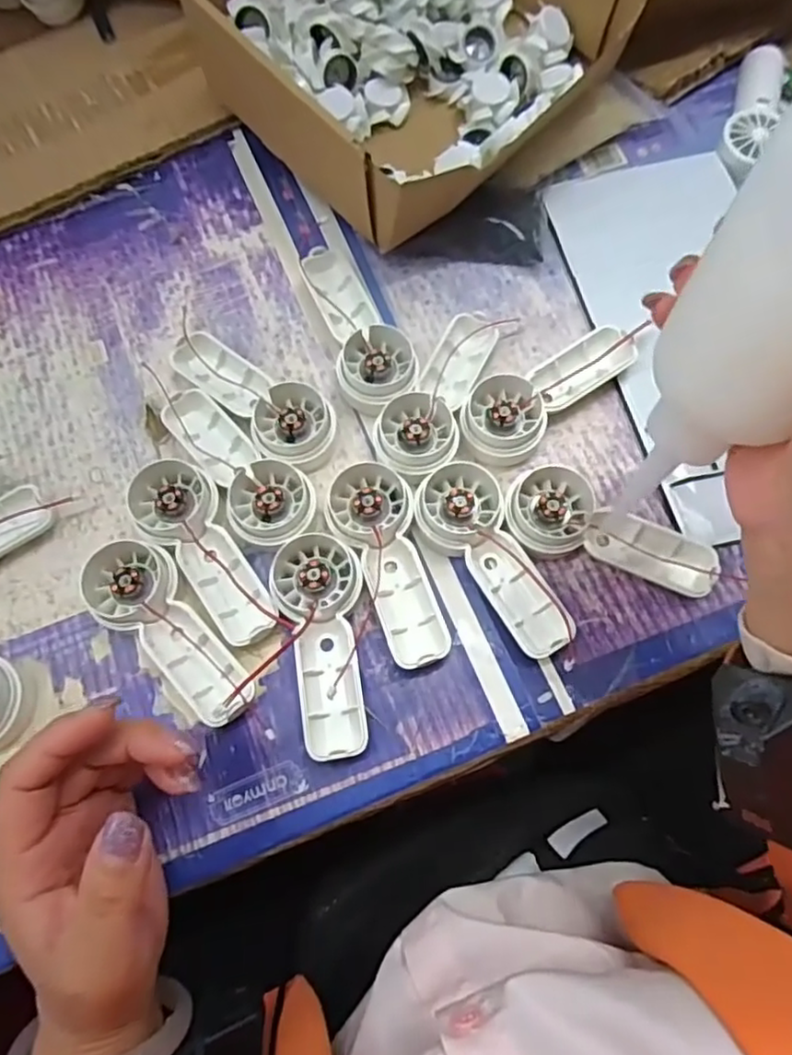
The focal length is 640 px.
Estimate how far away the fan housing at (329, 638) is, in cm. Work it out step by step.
Edge pixels: (304, 534), (355, 756)
True span: about 11.6 cm
Apparent span = sqrt((355 - 304)^2 + (756 - 534)^2) = 228 px
Depth = focal length * true span / apparent span = 640 * 11.6 / 228 = 32.6 cm
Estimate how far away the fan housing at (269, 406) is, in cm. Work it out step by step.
Edge pixels: (171, 357), (335, 442)
True span: about 10.9 cm
Apparent span = sqrt((335 - 171)^2 + (442 - 357)^2) = 185 px
Depth = focal length * true span / apparent span = 640 * 10.9 / 185 = 37.7 cm
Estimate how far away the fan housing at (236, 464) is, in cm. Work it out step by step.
Edge pixels: (190, 389), (289, 540)
True span: about 10.3 cm
Apparent span = sqrt((289 - 190)^2 + (540 - 389)^2) = 181 px
Depth = focal length * true span / apparent span = 640 * 10.3 / 181 = 36.4 cm
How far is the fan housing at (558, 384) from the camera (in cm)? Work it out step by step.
Edge pixels: (489, 465), (640, 327)
True span: about 11.9 cm
Apparent span = sqrt((640 - 489)^2 + (465 - 327)^2) = 205 px
Depth = focal length * true span / apparent span = 640 * 11.9 / 205 = 37.2 cm
